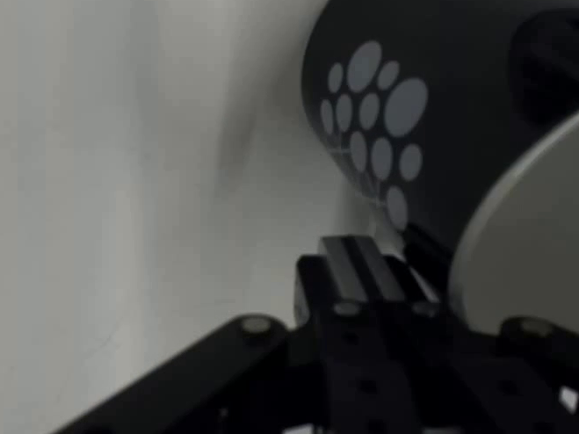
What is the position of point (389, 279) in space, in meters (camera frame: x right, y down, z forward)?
(0.022, 0.014, 0.149)

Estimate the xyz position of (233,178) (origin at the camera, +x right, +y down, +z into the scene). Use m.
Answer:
(-0.020, -0.014, 0.227)

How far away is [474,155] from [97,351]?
0.584 ft

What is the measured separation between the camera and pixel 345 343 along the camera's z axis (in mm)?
119

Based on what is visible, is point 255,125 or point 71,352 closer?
point 255,125

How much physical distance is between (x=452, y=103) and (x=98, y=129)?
11.1cm

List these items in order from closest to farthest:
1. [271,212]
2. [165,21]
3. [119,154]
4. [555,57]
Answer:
[555,57]
[165,21]
[119,154]
[271,212]

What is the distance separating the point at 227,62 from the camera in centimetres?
20.1

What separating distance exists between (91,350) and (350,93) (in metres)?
0.151

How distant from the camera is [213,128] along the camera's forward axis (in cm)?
21.3

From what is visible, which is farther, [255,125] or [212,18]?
[255,125]

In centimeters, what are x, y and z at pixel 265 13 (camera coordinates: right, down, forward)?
(-0.7, -6.2, 19.5)

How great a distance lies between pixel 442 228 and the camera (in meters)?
0.140

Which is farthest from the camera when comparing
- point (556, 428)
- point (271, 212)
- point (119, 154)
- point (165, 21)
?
point (271, 212)

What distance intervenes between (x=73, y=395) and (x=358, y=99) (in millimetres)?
178

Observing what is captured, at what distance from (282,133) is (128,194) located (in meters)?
0.057

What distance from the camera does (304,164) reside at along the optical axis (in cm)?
23.2

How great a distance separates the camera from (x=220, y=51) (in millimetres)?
198

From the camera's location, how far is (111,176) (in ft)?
0.692

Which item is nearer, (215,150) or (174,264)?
(215,150)

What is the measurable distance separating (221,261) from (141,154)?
5.8 cm

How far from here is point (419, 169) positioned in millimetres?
148

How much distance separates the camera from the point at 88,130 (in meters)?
0.199
